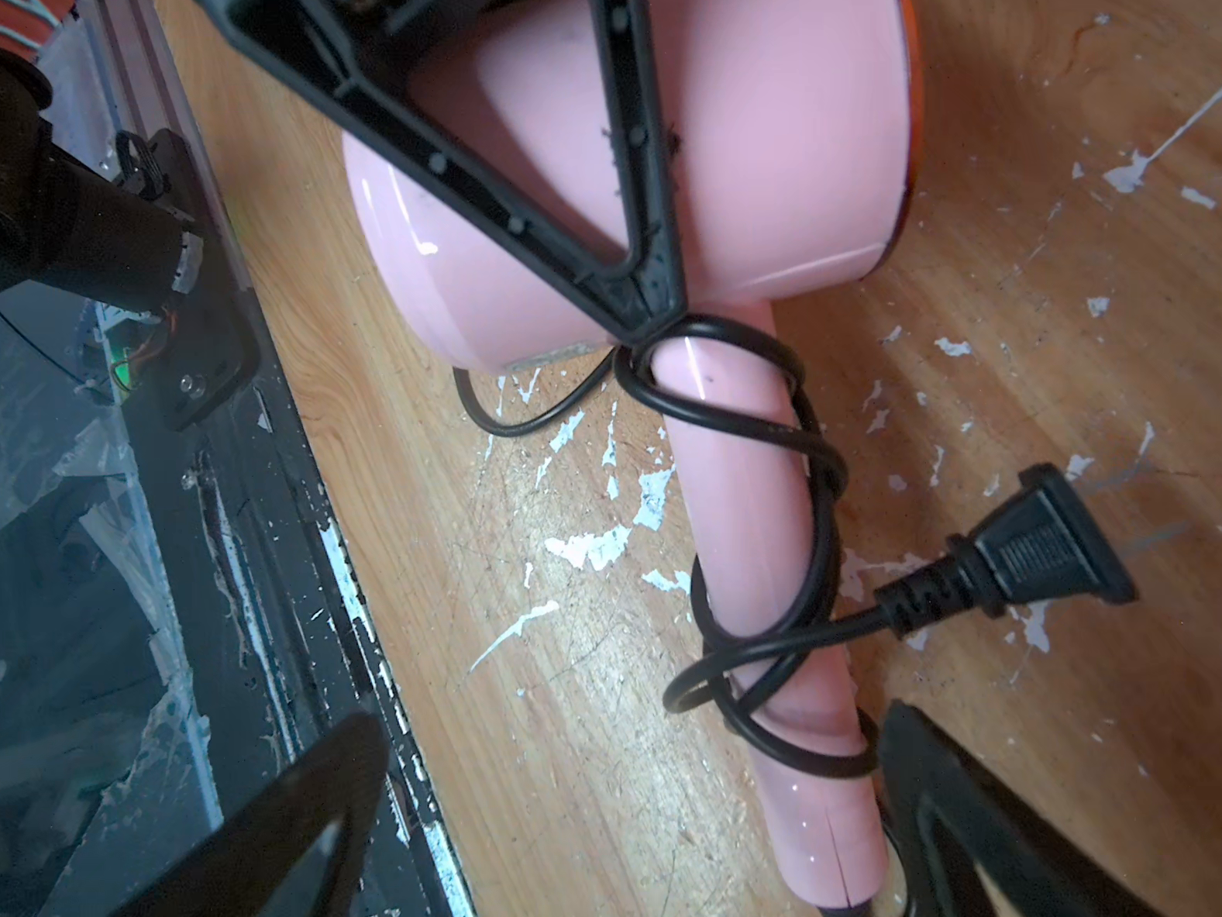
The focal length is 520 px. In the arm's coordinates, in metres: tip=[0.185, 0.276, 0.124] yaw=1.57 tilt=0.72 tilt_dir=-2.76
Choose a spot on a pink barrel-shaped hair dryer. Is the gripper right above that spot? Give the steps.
Pink barrel-shaped hair dryer: at (759, 534)
Spot straight below the gripper: (726, 642)
Error right in the picture ≈ 0.020 m
Error up in the picture ≈ 0.035 m
Picture right, in the arm's axes = (cos(yaw), sin(yaw)) = (cos(1.57), sin(1.57)) = (0.001, 1.000)
Picture up, in the arm's axes = (-sin(yaw), cos(yaw)) = (-1.000, 0.001)
Move = error right * picture right + error up * picture up = 0.020 * (0.001, 1.000) + 0.035 * (-1.000, 0.001) = (-0.035, 0.020) m
Target = tip + move = (0.185, 0.276) + (-0.035, 0.020) = (0.150, 0.296) m
Length of the move = sqrt((-0.035)^2 + 0.020^2) = 0.040 m
Lined up (within 0.02 m)? 0.040 >= 0.02, so no
